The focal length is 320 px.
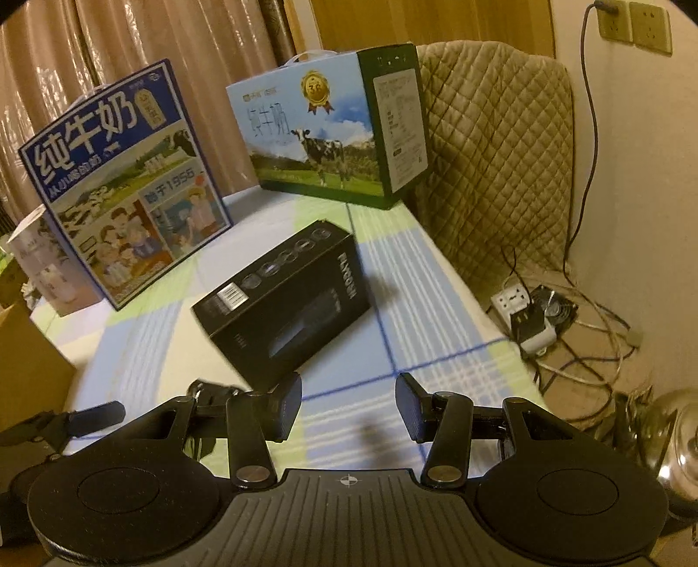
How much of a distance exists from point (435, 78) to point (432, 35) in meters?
0.100

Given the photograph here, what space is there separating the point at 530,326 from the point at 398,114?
1.338 ft

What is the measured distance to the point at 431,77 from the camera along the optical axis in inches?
17.50

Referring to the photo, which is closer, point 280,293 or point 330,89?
point 280,293

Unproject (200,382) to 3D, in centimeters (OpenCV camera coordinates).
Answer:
(-12.4, 6.7, 24.4)

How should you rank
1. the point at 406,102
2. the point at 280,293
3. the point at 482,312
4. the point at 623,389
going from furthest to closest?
the point at 623,389
the point at 406,102
the point at 482,312
the point at 280,293

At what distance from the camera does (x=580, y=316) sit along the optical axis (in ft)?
1.908

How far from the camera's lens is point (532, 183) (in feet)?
1.897

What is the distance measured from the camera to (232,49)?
0.944m

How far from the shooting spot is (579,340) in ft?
1.788

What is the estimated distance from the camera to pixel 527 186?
58.3 cm

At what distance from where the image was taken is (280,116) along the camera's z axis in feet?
1.294

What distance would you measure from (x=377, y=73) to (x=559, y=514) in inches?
15.18

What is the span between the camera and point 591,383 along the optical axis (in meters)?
0.461

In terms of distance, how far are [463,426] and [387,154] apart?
35.3cm

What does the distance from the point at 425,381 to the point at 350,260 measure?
0.353 ft

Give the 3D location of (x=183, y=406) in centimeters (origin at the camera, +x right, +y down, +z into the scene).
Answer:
(-4.7, 3.0, 8.0)

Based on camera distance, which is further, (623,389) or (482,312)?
(623,389)

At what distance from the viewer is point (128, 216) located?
34.6 cm

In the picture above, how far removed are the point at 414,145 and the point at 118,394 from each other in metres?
0.470

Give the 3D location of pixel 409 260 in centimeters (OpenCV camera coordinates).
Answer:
(6.0, -4.2, 32.7)

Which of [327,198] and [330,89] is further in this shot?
[327,198]

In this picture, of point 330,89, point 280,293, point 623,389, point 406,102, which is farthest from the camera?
point 623,389
